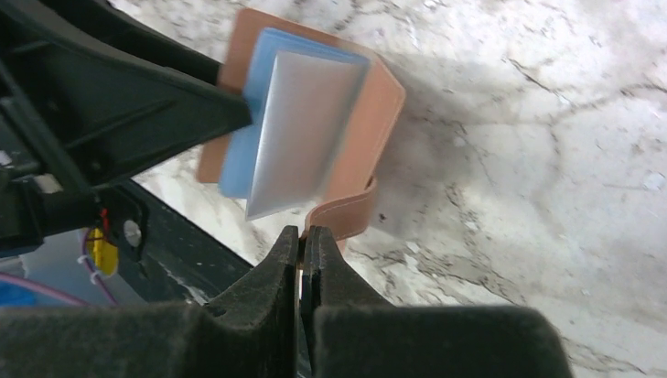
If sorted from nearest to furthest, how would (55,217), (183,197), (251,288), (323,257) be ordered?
1. (251,288)
2. (323,257)
3. (183,197)
4. (55,217)

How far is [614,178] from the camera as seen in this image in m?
0.17

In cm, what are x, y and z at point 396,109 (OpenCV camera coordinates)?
(2.8, -3.6, 17.9)

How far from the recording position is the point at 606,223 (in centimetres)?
17.9

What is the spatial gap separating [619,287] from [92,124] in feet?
0.81

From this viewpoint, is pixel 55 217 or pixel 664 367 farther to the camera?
pixel 55 217

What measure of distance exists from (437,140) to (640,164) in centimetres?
8.9

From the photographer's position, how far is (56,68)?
0.502 feet

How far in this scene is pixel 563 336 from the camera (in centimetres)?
19.8

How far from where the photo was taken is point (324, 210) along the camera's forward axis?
16.0 centimetres

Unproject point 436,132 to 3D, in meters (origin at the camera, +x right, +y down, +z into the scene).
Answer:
(0.056, -0.031, 0.215)

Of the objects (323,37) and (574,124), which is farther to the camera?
(323,37)

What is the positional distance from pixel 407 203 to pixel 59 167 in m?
0.17

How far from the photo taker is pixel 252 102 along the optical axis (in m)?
0.19

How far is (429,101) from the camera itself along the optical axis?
21.4 centimetres

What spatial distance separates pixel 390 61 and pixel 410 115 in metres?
0.03

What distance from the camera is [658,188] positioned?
0.17m

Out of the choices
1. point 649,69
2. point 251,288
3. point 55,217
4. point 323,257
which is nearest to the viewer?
point 251,288

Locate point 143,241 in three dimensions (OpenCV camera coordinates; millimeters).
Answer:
(-199, 55, 410)

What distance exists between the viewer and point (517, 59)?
186 mm

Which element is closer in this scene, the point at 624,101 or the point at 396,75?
the point at 624,101

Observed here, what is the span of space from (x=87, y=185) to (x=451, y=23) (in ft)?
0.62

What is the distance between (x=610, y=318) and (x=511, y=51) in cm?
13.3
